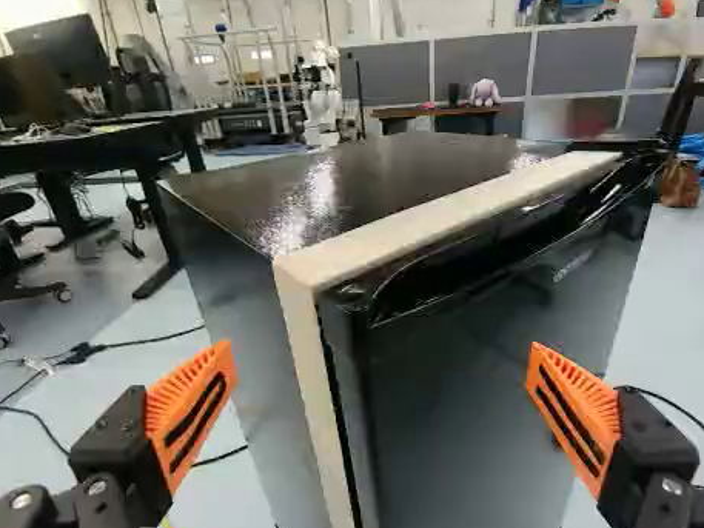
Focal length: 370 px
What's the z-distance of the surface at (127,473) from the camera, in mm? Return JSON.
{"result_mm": 114}
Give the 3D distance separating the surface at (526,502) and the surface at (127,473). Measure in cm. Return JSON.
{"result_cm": 53}
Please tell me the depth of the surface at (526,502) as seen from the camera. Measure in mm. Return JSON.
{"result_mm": 464}
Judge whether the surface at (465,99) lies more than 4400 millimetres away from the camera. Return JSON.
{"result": false}
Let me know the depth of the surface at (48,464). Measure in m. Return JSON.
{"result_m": 1.07}
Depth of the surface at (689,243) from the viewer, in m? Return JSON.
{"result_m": 1.87}
